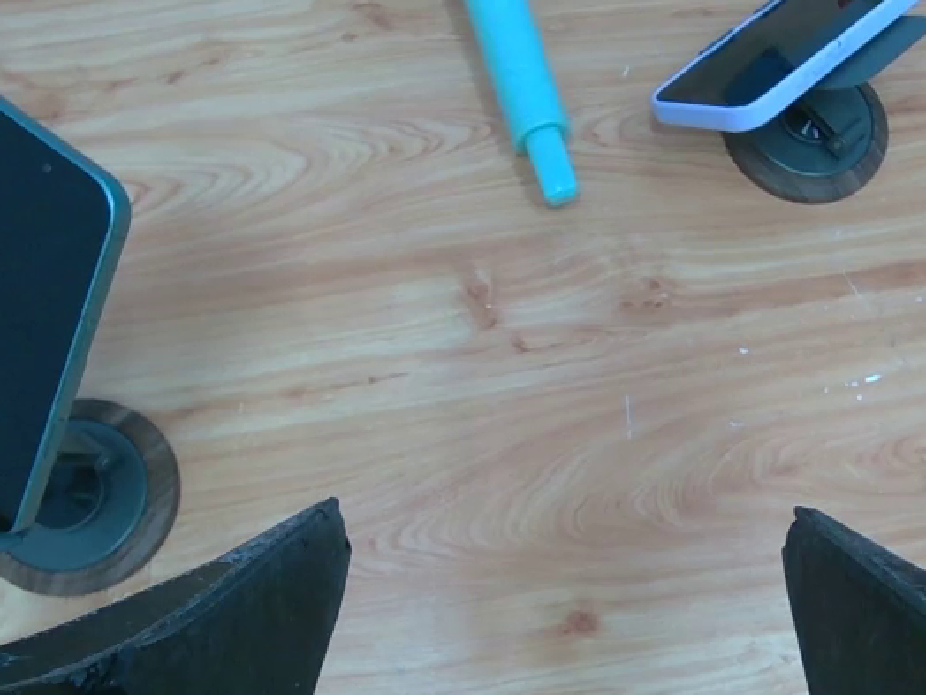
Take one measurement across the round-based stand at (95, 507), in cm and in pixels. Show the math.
Physical size ≈ 9.0 cm
Edge pixels: (42, 593), (149, 423)
Size in pixels = sqrt((149 - 42)^2 + (593 - 423)^2) = 201 px
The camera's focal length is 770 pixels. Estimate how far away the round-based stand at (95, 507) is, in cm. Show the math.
Distance = focal length * physical size / size in pixels = 770 * 9.0 / 201 = 34.5 cm
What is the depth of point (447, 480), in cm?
37.6
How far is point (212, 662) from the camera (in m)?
0.092
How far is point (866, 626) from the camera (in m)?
0.110
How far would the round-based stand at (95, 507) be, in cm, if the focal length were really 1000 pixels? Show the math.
Distance = focal length * physical size / size in pixels = 1000 * 9.0 / 201 = 44.8 cm
